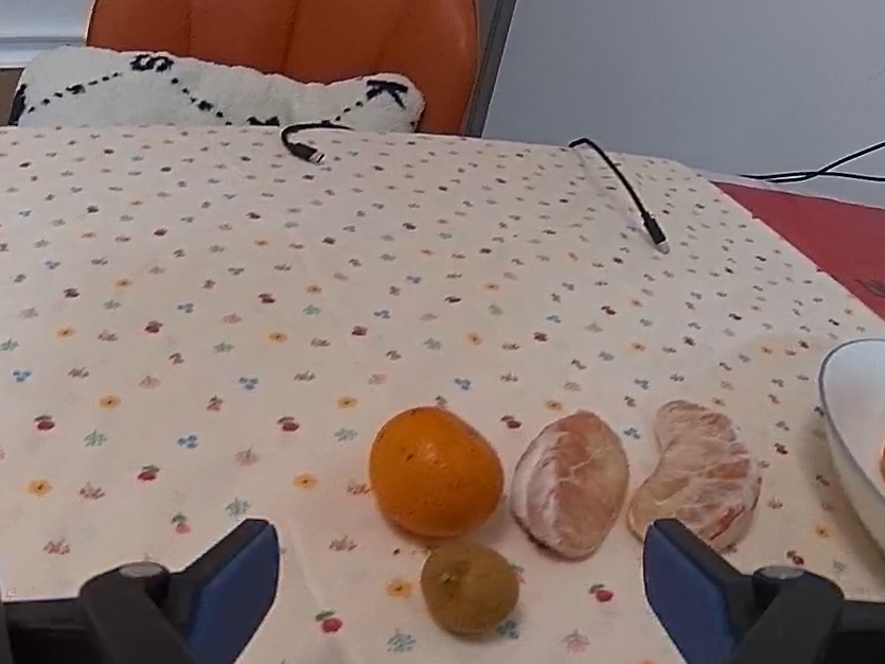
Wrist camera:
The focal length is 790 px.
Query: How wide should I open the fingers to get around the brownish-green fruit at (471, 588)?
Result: 1.1 inches
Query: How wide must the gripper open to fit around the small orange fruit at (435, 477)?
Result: 1.7 inches
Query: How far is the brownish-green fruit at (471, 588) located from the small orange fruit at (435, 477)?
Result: 1.4 inches
